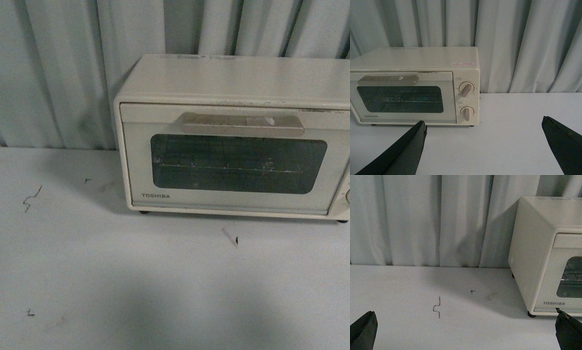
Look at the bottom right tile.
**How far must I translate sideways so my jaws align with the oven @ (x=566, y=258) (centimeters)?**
Right 19.7 cm.

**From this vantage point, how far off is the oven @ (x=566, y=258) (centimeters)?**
Around 36.0 cm.

